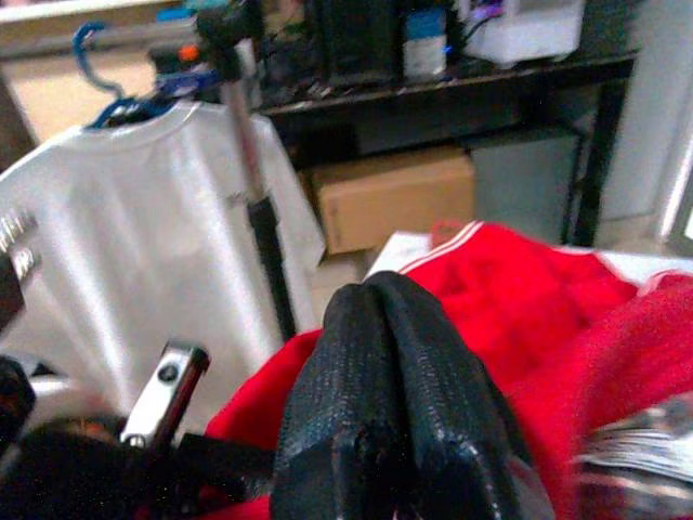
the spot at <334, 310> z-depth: 0.081 m
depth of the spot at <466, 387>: 0.061 m
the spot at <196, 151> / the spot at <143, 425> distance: 0.427 m
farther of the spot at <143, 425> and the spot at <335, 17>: The spot at <335, 17>
